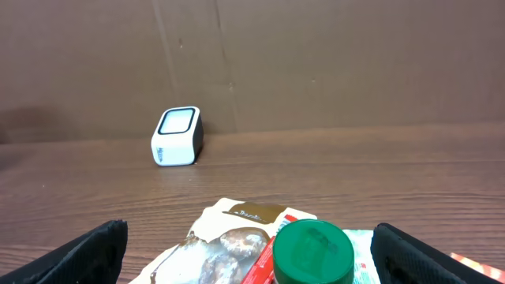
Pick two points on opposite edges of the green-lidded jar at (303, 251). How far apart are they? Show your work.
Actual size ~ 6.2 cm
Endpoints: (273, 251), (353, 251)
Size in pixels = 353 - 273 = 80 px
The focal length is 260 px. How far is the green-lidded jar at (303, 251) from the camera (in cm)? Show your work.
Depth = focal length * actual size / size in pixels = 260 * 6.2 / 80 = 20.1 cm
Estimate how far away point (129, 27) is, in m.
0.594
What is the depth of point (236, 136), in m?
0.639
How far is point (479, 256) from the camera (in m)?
0.269
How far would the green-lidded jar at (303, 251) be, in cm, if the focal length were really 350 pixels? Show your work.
Depth = focal length * actual size / size in pixels = 350 * 6.2 / 80 = 27.1 cm
